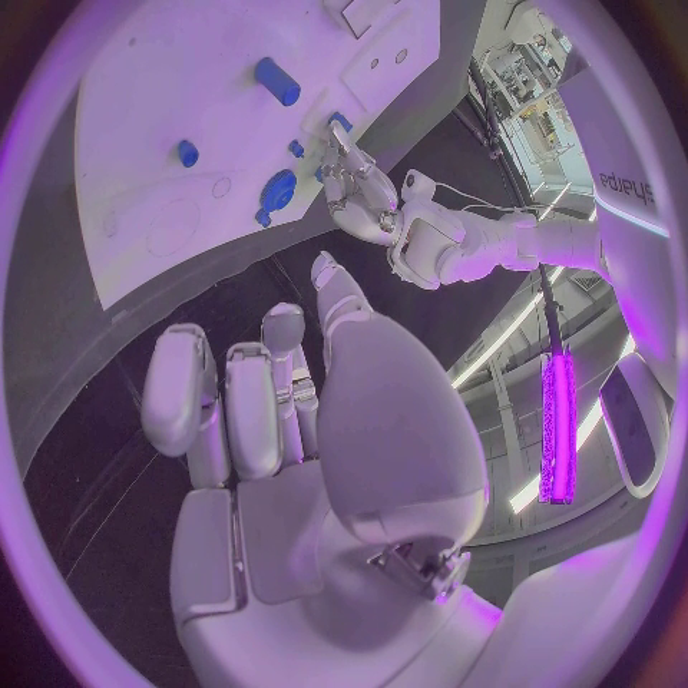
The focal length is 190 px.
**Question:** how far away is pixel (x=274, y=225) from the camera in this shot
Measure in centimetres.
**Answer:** Close to 34 cm.

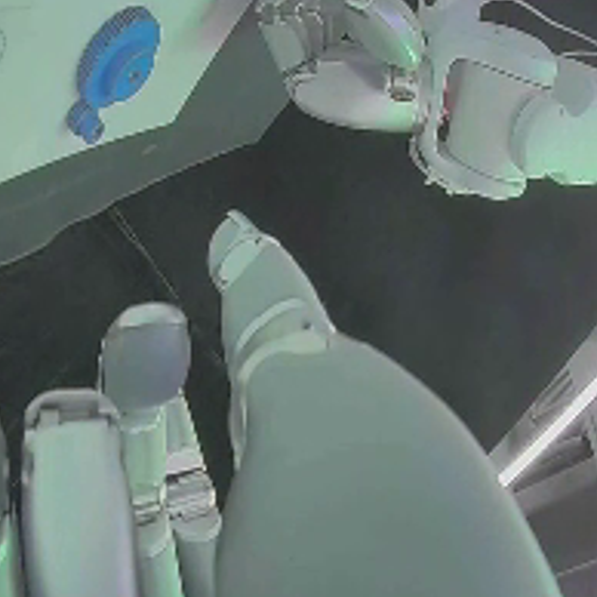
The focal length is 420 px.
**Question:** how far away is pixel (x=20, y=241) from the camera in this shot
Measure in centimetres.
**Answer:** Close to 31 cm.

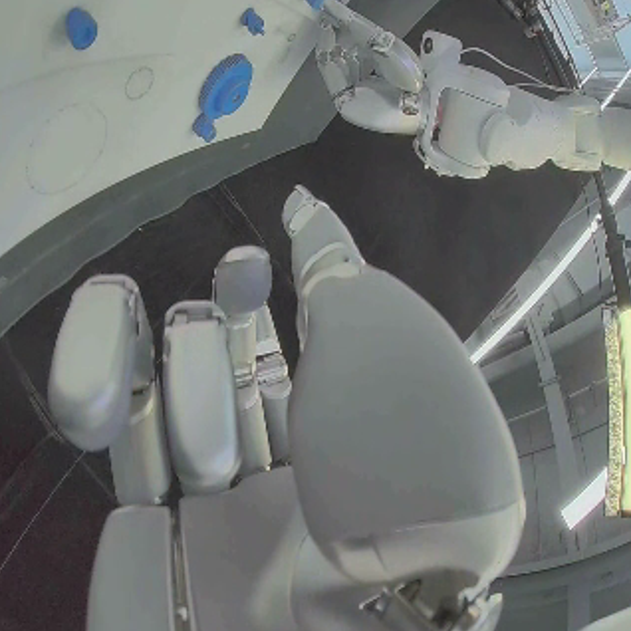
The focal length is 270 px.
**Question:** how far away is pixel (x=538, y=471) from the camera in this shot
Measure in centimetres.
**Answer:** Close to 195 cm.

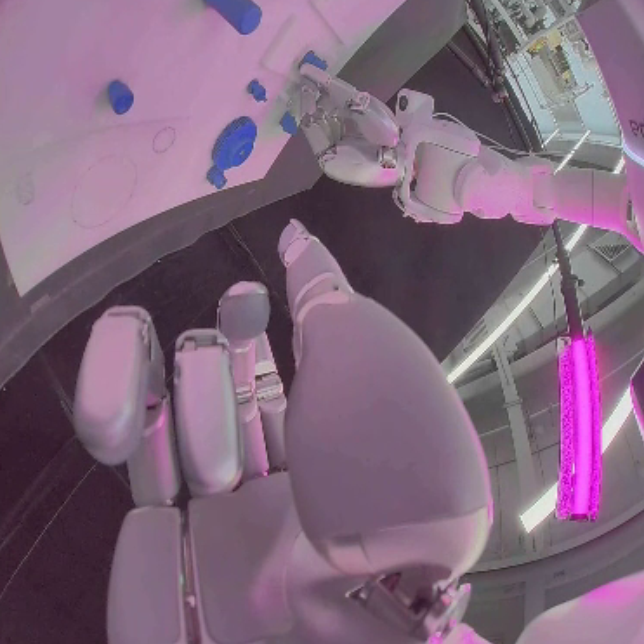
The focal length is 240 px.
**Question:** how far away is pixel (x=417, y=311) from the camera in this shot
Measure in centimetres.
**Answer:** Close to 114 cm.

